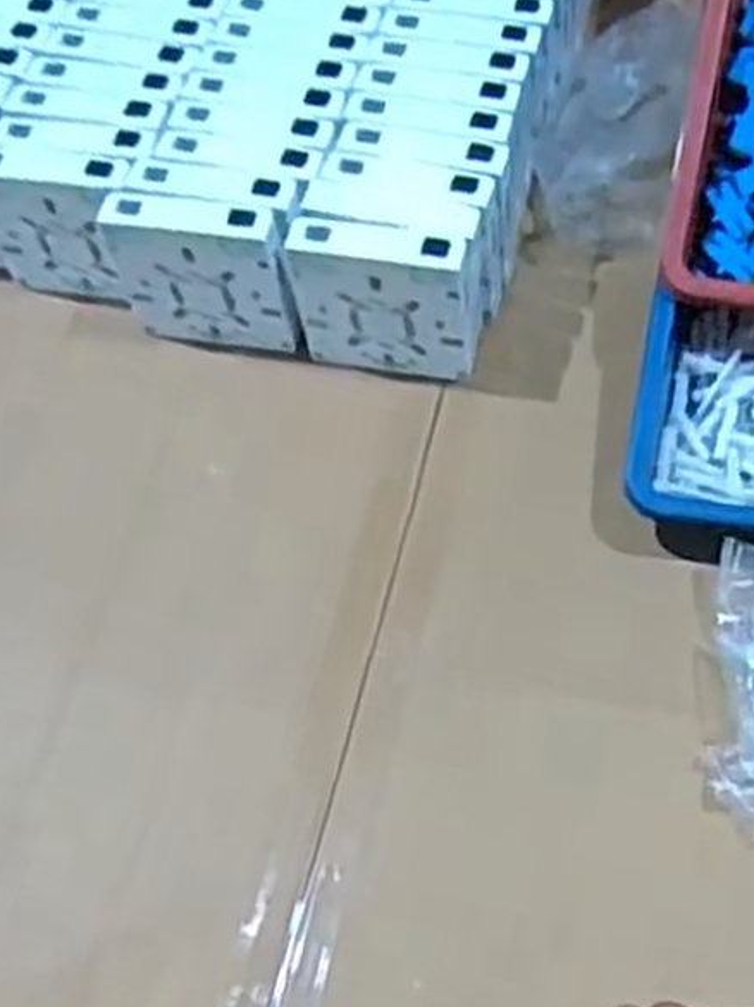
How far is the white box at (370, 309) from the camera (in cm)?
61.6
